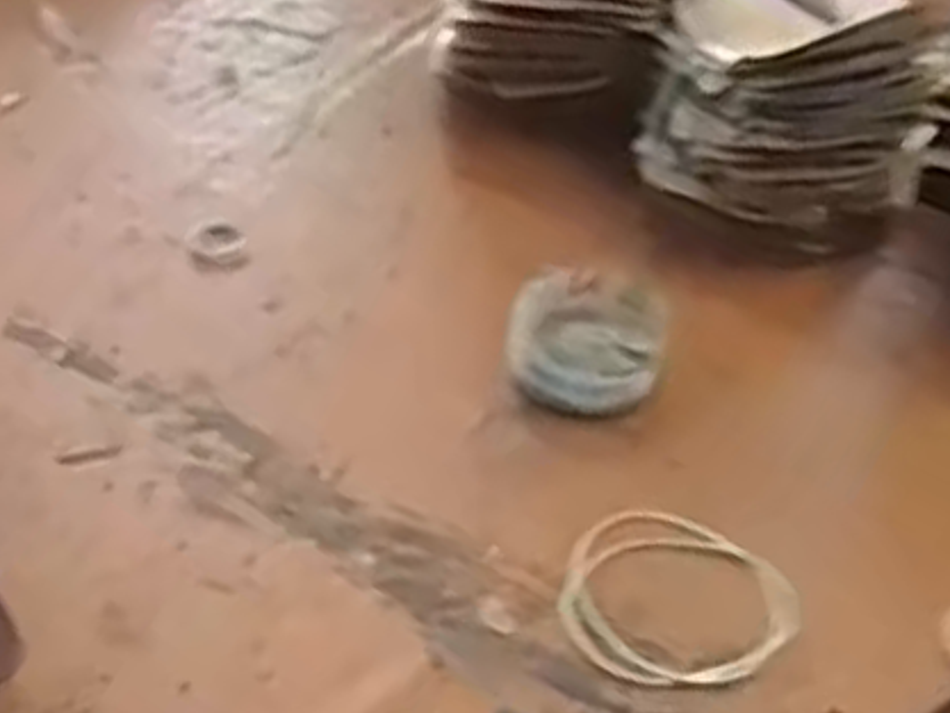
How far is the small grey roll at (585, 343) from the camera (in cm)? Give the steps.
Edge pixels: (504, 343), (667, 343)
Physical size ≈ 6.9 cm
Size in pixels = 667 - 504 = 163 px
Focal length ≈ 1550 px
Distance from the camera = focal length × physical size / size in pixels = 1550 × 6.9 / 163 = 65.6 cm
